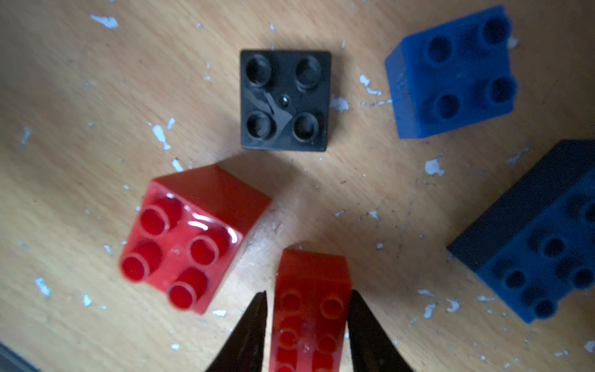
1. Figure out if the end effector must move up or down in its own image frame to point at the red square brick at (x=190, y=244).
up
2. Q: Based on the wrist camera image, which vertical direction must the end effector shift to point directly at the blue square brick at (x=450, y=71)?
up
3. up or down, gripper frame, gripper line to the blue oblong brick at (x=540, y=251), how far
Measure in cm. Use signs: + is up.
+3.5
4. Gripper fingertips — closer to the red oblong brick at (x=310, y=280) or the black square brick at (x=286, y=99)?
red oblong brick
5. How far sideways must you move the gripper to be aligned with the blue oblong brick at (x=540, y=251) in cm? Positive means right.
+8.4
